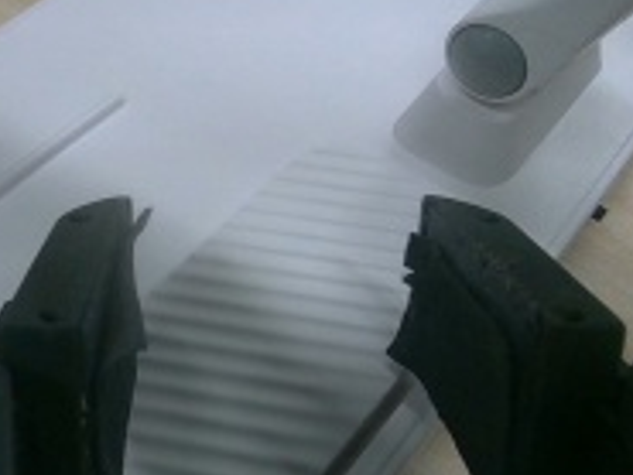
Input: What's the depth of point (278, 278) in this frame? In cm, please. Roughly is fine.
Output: 12 cm
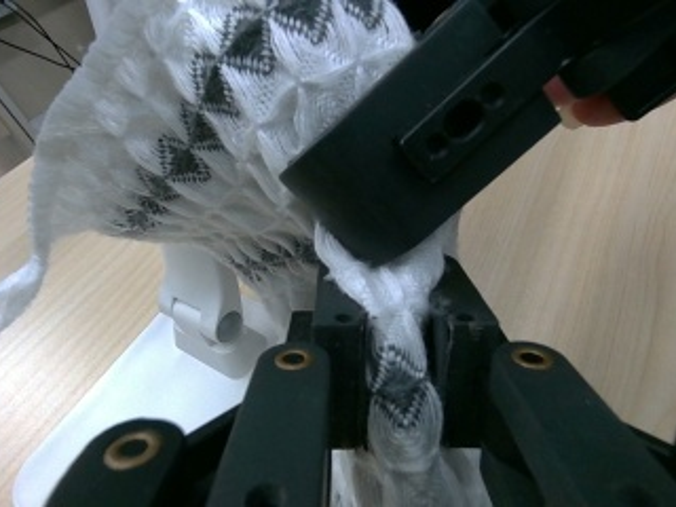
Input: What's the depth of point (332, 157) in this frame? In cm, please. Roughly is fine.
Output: 7 cm
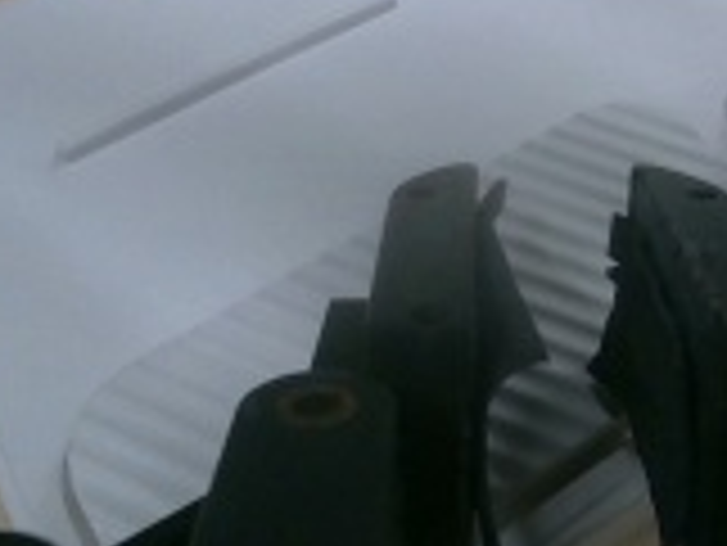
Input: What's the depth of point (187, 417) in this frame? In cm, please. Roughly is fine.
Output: 10 cm
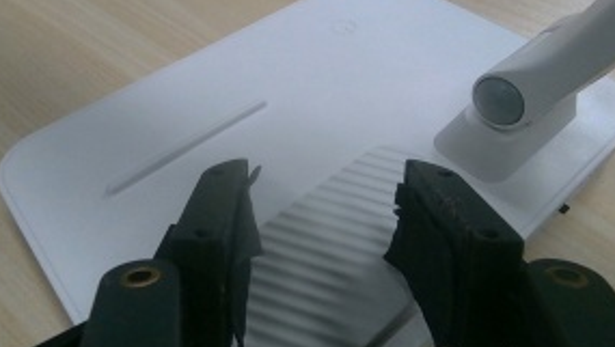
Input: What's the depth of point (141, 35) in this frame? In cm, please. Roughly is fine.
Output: 19 cm
